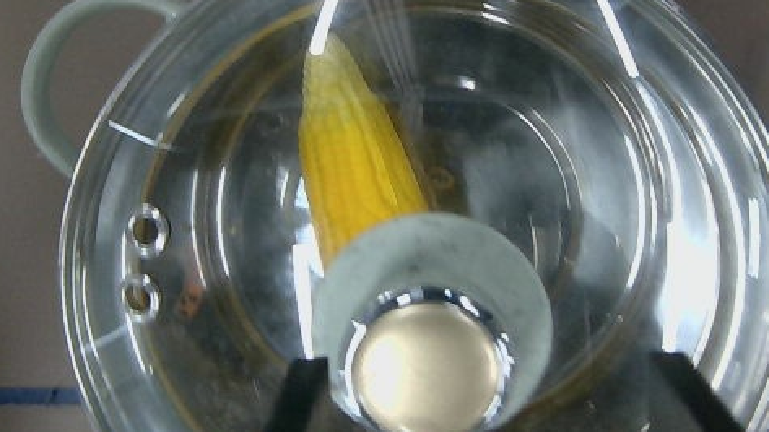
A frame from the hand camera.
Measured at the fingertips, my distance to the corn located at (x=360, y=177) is 14.2 cm.
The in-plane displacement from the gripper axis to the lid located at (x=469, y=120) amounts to 0.3 cm to the right and 4.2 cm up.
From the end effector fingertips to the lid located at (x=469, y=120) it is 17.0 cm.
